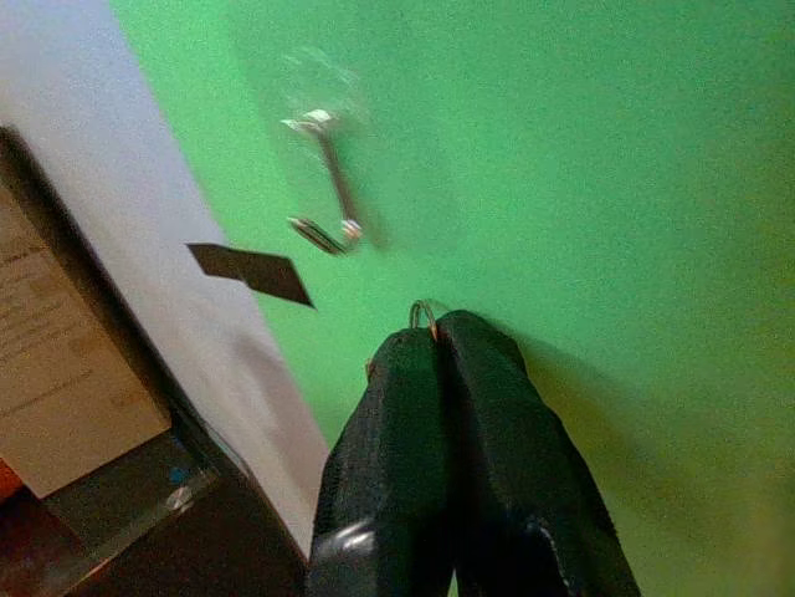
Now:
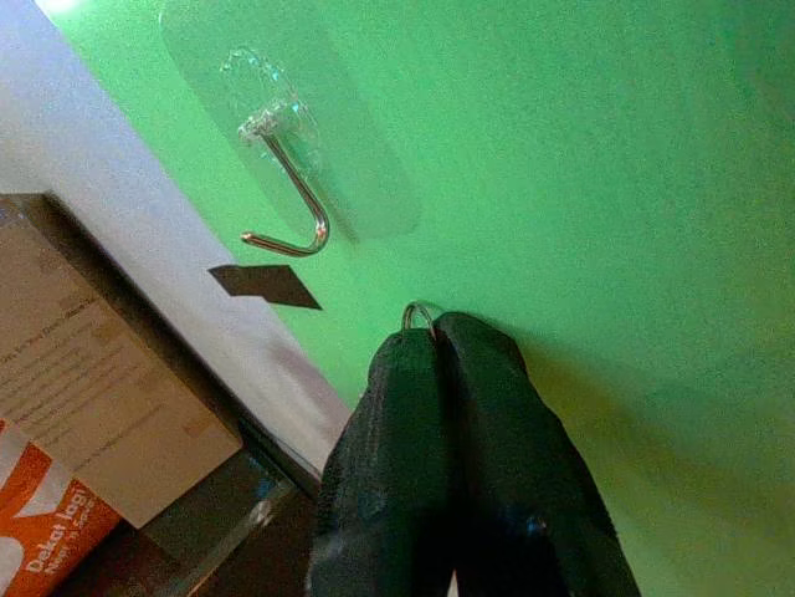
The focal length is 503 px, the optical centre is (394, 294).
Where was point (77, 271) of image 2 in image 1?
[27, 217]
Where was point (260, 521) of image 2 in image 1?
[177, 508]
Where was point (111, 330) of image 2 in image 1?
[52, 284]
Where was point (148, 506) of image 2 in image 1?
[55, 476]
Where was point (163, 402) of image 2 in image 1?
[94, 369]
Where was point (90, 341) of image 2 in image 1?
[26, 292]
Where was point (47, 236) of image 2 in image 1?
[0, 174]
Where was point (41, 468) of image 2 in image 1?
out of view
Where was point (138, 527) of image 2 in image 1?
[39, 497]
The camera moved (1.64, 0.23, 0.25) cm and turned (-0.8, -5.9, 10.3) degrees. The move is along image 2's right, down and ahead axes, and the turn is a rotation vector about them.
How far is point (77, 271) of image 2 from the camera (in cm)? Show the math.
In image 1: (27, 217)
Lens distortion: small
Corrected for the turn = (27, 217) rotated by (0.8, 5.9, -10.3) degrees = (93, 273)
Parallax in x = 93 − 77 = 16 px
Pixels from centre = 93 − 394 = -301 px
Depth = (focal length × move right − pixels from centre × move ahead) / parallax = (503 × 1.64 − (-301) × 0.25) / 16 = (824.92 − (-75.25)) / 16 = 900.17 / 16 = 56.3 cm
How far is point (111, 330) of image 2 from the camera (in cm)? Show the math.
In image 1: (52, 284)
Lens distortion: small
Corrected for the turn = (52, 284) rotated by (0.8, 5.9, -10.3) degrees = (126, 331)
Parallax in x = 126 − 111 = 15 px
Pixels from centre = 126 − 394 = -268 px
Depth = (focal length × move right − pixels from centre × move ahead) / parallax = (503 × 1.64 − (-268) × 0.25) / 15 = (824.92 − (-67)) / 15 = 891.92 / 15 = 59.5 cm
